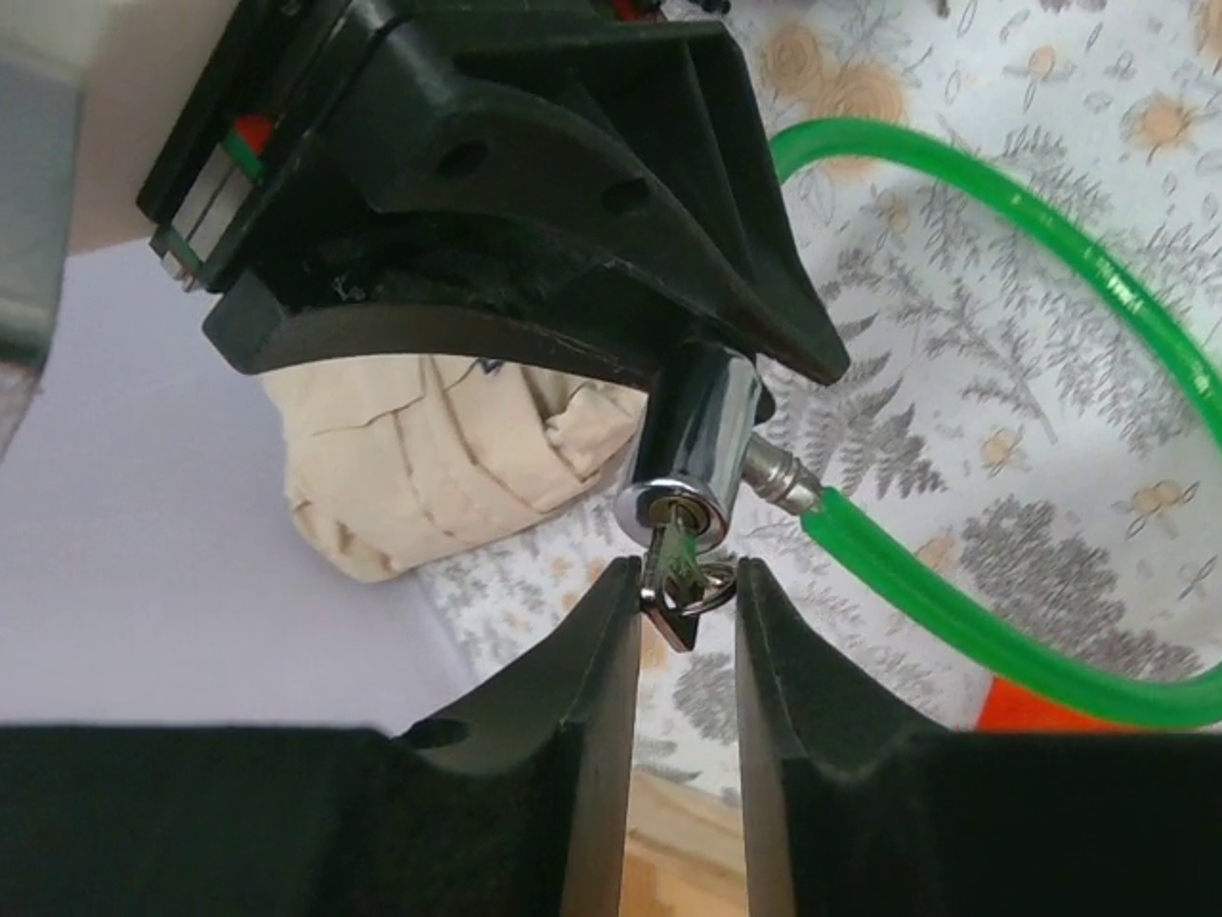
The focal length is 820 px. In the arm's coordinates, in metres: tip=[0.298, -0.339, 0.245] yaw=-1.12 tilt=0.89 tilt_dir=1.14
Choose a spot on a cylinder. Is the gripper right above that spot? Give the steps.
Cylinder: at (684, 469)
Where the gripper would land: (1058, 411)
Gap right in the image ≈ -0.001 m
Gap up in the image ≈ 0.019 m (measured parallel to the ground, though from here the point appears below the landing spot)
Image right, in the arm's axes = (cos(yaw), sin(yaw)) = (cos(-1.12), sin(-1.12)) = (0.436, -0.900)
Image up, in the arm's axes = (-sin(yaw), cos(yaw)) = (0.900, 0.436)
Move = gap right × image right + gap up × image up = -0.001 × (0.436, -0.900) + 0.019 × (0.900, 0.436) = (0.017, 0.009) m
New position = tip + move = (0.298, -0.339) + (0.017, 0.009) = (0.315, -0.330) m
Length of the move = √(0.017² + 0.009²) = 0.019 m
Lined up (within 0.02 m)? 0.019 < 0.02, so yes
